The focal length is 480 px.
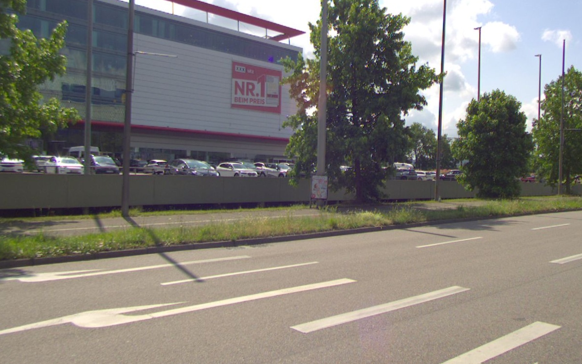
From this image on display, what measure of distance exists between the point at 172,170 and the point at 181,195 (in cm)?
118

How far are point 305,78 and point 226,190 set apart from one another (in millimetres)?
6660

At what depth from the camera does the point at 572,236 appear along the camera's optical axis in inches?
476

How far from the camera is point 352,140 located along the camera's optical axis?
19.6 m

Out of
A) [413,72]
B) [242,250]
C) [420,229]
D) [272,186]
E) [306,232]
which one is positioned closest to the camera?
[242,250]

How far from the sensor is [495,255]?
926 cm

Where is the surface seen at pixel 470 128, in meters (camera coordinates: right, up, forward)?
(11.47, 3.26, 30.48)

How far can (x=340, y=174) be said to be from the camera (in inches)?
939

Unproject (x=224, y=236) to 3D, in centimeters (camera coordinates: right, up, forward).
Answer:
(-149, -116, 1094)

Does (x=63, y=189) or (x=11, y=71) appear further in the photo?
(x=63, y=189)

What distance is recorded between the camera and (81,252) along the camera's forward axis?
8.87 metres

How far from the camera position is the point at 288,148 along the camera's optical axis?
75.1ft

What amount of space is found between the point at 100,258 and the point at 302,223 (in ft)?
17.7

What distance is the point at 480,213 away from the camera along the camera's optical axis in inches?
704

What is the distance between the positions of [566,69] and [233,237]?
34047 mm

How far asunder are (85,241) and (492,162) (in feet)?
89.4

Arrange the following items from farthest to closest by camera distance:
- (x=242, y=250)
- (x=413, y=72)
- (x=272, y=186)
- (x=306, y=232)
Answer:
1. (x=272, y=186)
2. (x=413, y=72)
3. (x=306, y=232)
4. (x=242, y=250)

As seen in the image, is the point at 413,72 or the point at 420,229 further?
the point at 413,72

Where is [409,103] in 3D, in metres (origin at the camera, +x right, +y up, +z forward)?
(5.63, 3.58, 22.78)

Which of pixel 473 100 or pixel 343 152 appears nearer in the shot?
pixel 343 152

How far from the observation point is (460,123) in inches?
1223

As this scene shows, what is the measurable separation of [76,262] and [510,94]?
96.2 ft

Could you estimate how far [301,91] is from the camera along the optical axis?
22.1 metres
